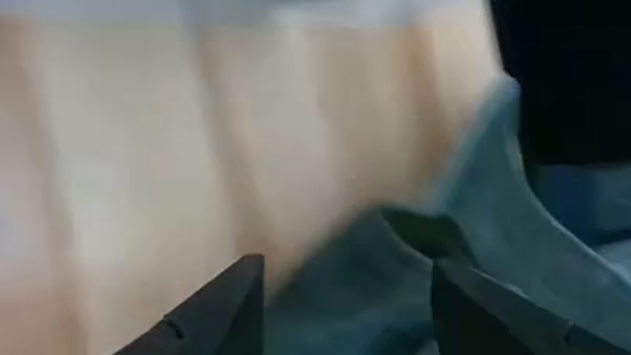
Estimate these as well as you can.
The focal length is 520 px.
Which is farther away in this picture, point <511, 183> or point <322, 189>? Reply in plain English. Answer: Probably point <511, 183>.
Relative to the camera, is point <444, 221> farther off than point <188, 352>? Answer: Yep
In this picture, how far from the camera is point <32, 197>? Reply in plain English. Answer: Depth: 10.5 cm.
Point <489, 141> and point <548, 127>: which of them is farther from the lens? Reply in plain English. Answer: point <548, 127>
So how far is point <444, 221> from point <511, 183>? Reply in plain English. Answer: Straight line: 5.1 cm.
